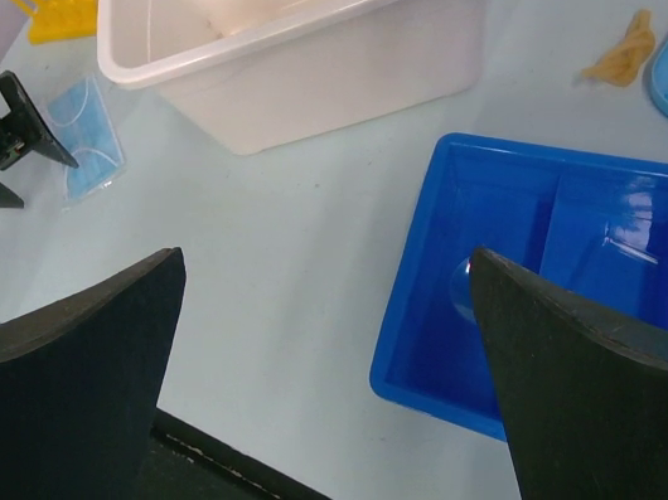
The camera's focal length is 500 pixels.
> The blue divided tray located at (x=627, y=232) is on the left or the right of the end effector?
right
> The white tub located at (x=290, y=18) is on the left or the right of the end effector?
left
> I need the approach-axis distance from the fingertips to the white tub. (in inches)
9.2
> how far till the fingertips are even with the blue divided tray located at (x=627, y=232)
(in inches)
5.5
